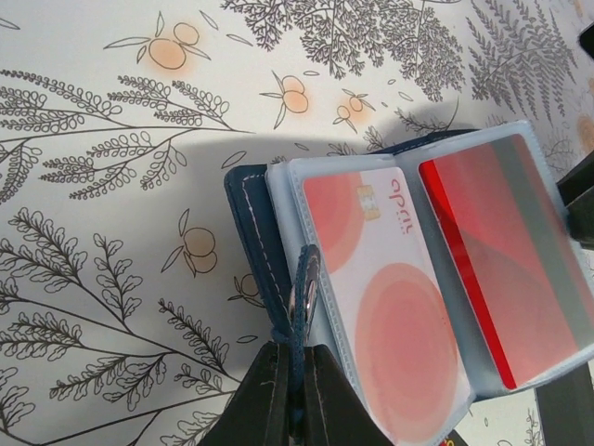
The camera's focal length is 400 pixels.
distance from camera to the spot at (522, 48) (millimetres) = 262
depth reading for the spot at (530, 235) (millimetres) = 145
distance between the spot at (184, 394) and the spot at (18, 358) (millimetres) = 40
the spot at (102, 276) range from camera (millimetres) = 102
